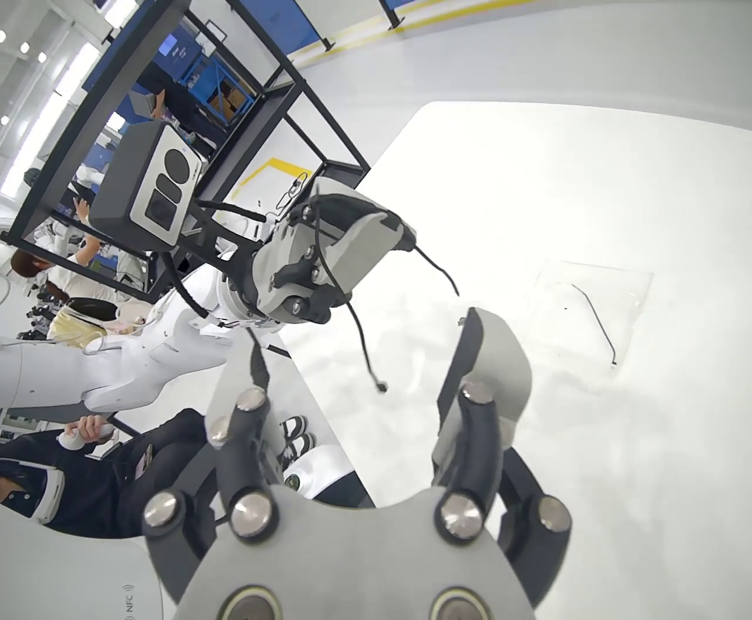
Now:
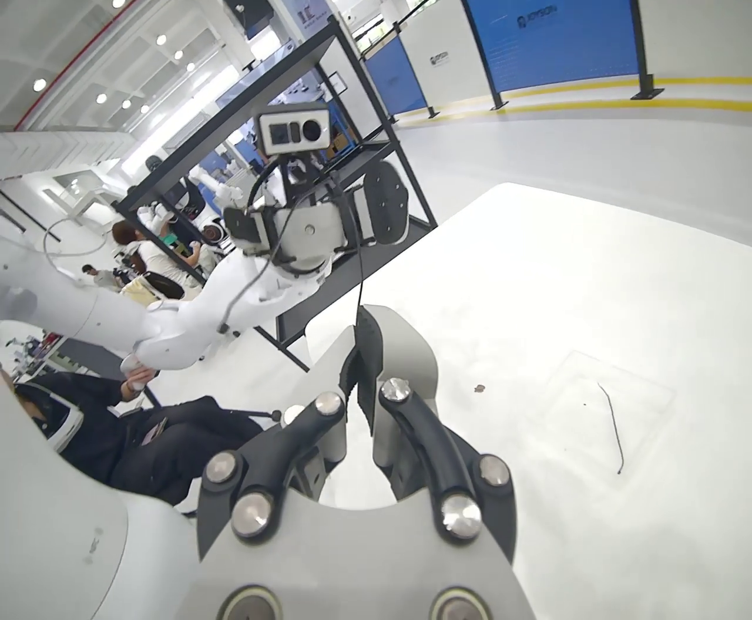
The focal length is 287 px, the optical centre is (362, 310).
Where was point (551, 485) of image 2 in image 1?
[554, 391]
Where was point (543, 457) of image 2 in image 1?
[540, 368]
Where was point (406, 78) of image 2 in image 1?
[292, 10]
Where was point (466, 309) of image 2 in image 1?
[429, 247]
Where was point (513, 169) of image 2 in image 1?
[431, 91]
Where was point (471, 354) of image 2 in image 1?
[446, 291]
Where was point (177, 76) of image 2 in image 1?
[30, 72]
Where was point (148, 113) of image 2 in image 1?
[11, 123]
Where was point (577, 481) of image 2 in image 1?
[576, 381]
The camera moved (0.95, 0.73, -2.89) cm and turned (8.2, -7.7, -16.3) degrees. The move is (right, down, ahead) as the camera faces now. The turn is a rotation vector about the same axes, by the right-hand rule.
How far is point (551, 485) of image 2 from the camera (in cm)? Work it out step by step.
Match in image 1: (554, 391)
Lens distortion: too large to triangulate
Estimated depth ~ 26.1 cm
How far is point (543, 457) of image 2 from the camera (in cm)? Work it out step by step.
Match in image 1: (540, 368)
Lens distortion: too large to triangulate
Estimated depth ~ 27.9 cm
